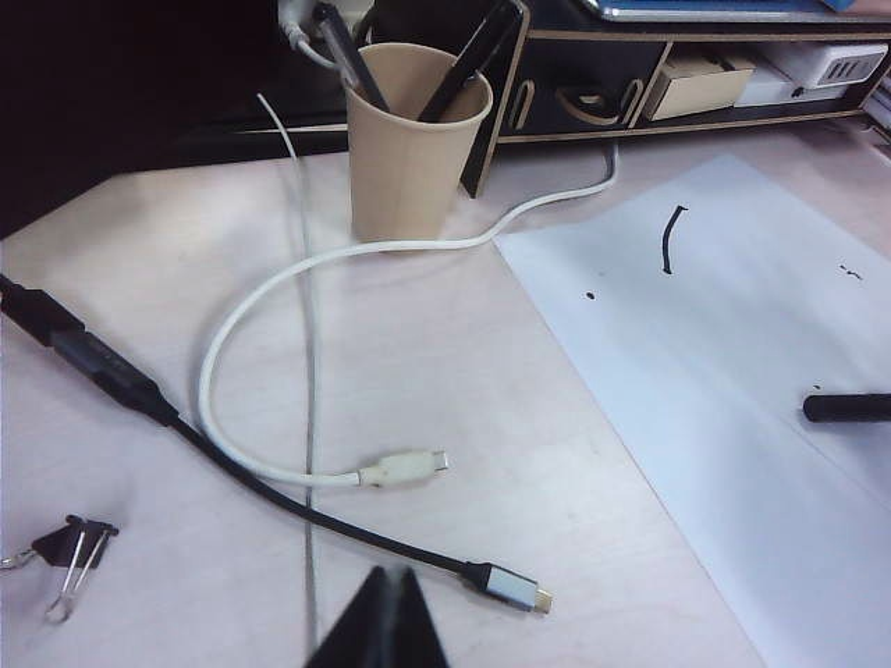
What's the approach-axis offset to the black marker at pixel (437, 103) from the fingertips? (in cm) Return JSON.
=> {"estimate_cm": 28.6}
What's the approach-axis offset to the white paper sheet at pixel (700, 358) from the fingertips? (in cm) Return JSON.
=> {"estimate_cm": 24.8}
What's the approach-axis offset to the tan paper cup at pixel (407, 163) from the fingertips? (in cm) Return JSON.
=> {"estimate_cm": 24.9}
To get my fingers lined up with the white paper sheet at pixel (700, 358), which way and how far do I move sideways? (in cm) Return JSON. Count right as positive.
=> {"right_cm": 14.6}
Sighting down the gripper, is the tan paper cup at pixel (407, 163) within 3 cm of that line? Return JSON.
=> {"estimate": true}
